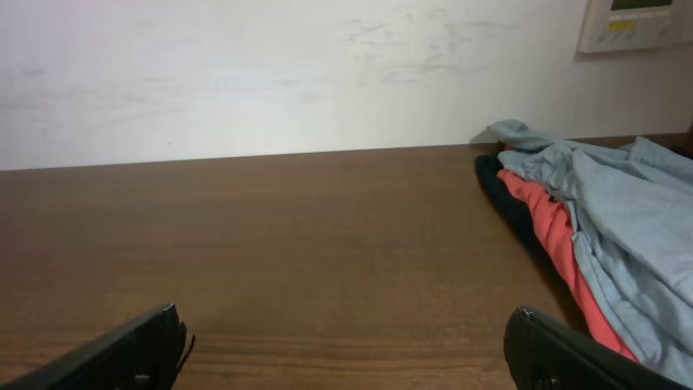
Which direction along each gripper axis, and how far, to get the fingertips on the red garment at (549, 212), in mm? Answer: Right by 208 mm, then down by 94 mm, then forward by 245 mm.
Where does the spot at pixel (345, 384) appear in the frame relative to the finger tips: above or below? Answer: Below.
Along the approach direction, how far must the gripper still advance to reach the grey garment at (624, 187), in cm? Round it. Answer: ~24 cm.
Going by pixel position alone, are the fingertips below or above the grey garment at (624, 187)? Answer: Below.
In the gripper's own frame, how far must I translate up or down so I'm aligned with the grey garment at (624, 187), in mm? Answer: Down by 66 mm.
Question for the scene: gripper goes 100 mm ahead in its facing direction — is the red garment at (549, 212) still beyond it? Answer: Yes.
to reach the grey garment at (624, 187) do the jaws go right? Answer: Yes.
